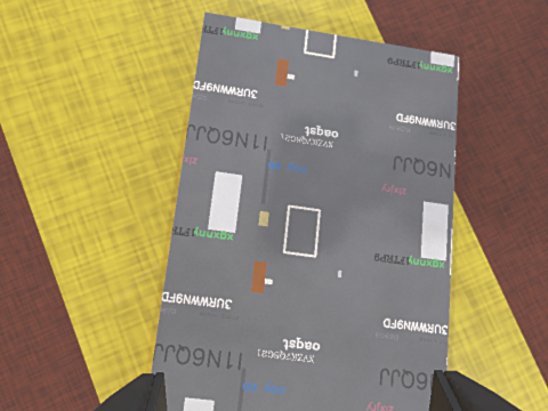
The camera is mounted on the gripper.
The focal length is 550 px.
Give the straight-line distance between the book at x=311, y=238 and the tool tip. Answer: 130 mm
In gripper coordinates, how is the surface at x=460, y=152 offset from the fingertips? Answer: right: 111 mm, up: 18 mm, forward: 200 mm
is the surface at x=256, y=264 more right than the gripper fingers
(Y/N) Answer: N
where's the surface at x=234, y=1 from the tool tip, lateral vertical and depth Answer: left: 26 mm, up: 104 mm, forward: 235 mm
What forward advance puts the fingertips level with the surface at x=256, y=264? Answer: 119 mm
